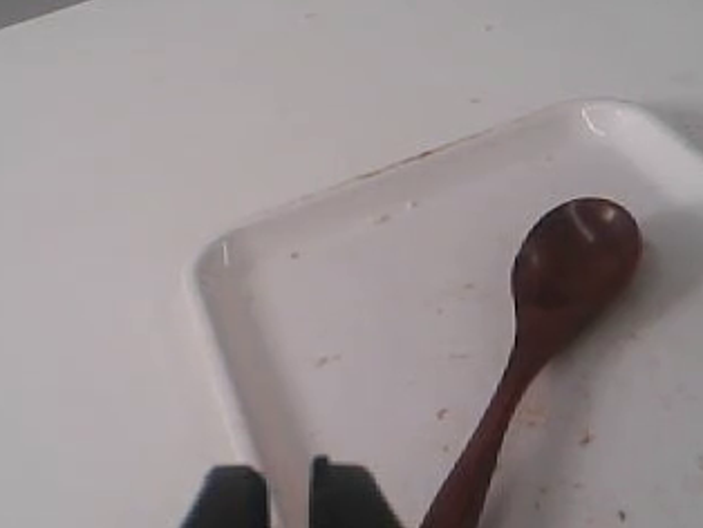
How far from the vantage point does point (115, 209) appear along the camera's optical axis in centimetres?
53.6

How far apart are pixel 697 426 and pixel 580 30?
0.25 m

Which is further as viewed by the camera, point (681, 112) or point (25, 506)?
point (681, 112)

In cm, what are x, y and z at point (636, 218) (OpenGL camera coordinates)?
(11.6, 1.9, -46.2)

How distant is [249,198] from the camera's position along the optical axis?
522mm

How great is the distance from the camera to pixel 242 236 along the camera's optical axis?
48.7 centimetres

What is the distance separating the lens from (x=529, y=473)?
0.39 meters

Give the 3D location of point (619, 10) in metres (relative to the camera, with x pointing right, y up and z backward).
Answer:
(0.137, 0.131, -0.579)

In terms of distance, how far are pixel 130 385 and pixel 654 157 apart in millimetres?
240

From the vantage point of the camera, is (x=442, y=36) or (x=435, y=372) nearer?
(x=435, y=372)

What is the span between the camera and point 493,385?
0.42 metres

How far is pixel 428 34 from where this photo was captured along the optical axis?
59.6 cm

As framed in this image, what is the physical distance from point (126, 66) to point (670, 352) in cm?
36.3

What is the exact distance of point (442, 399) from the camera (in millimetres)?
417

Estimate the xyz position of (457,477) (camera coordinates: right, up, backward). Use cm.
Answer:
(3.6, -7.3, -38.3)

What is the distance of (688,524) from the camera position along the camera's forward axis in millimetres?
367

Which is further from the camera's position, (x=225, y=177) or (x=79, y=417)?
(x=225, y=177)

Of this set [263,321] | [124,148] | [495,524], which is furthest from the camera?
[124,148]

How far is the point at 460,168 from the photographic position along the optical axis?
500 millimetres

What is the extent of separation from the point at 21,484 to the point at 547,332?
0.21 m

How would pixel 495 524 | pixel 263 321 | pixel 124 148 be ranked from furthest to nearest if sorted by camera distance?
pixel 124 148 → pixel 263 321 → pixel 495 524

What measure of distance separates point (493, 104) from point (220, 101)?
14.7 centimetres

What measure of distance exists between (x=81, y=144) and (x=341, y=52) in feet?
0.49
